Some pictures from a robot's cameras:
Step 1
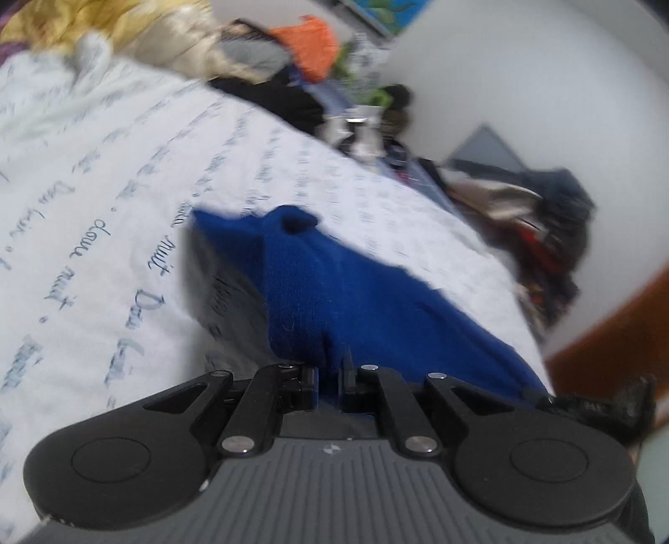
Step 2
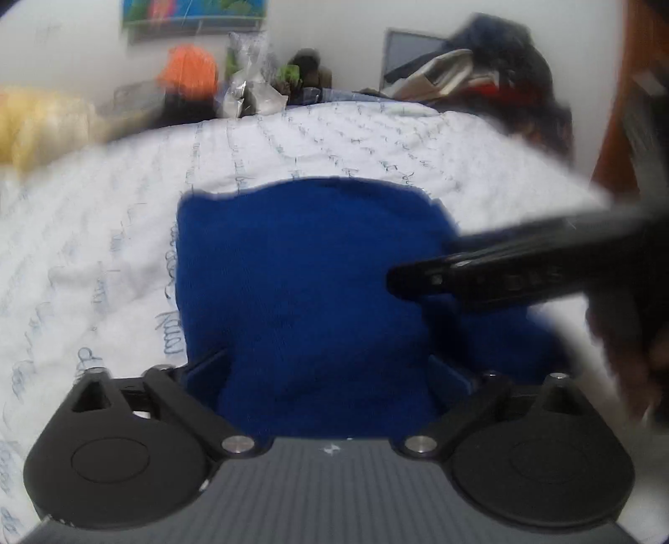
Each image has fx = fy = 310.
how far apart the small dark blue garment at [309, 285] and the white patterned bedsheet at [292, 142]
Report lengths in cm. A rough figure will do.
about 39 cm
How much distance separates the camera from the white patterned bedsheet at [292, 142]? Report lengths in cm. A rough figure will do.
about 48 cm
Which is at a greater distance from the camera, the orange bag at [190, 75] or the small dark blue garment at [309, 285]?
the orange bag
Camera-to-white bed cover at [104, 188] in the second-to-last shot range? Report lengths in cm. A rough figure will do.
about 23 cm
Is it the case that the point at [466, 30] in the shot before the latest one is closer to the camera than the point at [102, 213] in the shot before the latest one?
no
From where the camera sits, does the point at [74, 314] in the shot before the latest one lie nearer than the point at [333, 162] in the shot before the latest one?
yes
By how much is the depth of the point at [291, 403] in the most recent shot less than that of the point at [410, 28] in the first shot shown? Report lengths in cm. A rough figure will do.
184 cm
